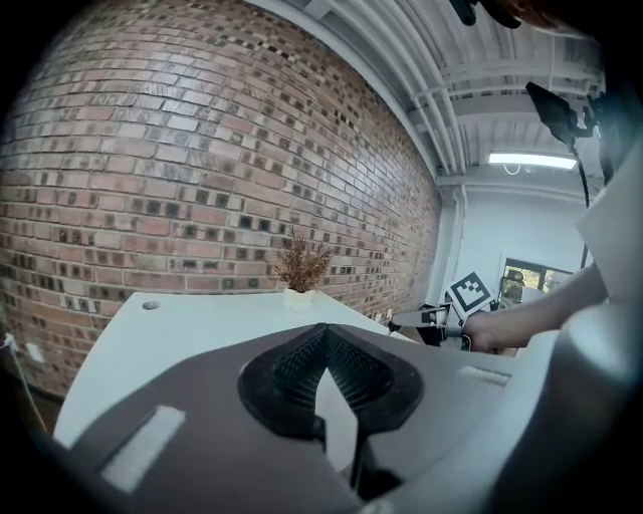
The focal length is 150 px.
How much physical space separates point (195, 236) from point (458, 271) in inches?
130.76

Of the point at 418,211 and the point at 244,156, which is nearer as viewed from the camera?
the point at 244,156

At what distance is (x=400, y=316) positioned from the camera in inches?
10.79

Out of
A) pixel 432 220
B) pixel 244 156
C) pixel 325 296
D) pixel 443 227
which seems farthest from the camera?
pixel 443 227

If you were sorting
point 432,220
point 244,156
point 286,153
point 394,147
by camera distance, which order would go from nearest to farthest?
point 244,156 → point 286,153 → point 394,147 → point 432,220

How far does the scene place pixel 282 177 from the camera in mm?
576

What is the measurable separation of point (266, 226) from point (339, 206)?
0.412 m

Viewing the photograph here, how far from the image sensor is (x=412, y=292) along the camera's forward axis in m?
1.940

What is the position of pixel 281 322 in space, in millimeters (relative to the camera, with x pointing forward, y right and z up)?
(434, -123, -209)

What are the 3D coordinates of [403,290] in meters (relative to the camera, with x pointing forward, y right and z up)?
(1.665, 0.978, -0.432)

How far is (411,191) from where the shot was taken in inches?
55.10

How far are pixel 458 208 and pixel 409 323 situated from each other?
123.36 inches

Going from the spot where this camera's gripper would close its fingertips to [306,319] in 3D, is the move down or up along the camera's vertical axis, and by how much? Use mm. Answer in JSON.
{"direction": "down", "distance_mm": 164}

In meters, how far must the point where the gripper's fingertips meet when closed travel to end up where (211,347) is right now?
0.329

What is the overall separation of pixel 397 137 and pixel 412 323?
5.159ft

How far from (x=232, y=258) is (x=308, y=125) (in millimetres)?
688

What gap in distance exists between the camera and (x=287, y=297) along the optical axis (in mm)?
510

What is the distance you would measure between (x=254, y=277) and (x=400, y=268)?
1409mm

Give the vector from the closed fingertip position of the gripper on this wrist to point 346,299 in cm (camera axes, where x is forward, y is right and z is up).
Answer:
(86.4, 15.3, -24.5)

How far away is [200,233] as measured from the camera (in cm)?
42.9

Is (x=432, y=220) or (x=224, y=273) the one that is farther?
(x=432, y=220)

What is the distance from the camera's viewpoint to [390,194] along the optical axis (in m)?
1.120

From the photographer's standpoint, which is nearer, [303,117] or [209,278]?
[209,278]

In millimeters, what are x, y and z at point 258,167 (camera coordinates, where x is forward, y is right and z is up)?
(507, -241, 336)

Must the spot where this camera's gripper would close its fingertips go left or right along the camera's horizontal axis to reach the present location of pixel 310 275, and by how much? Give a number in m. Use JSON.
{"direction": "left", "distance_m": 0.044}

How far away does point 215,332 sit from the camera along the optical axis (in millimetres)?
308

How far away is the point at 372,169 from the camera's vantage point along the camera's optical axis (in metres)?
0.929
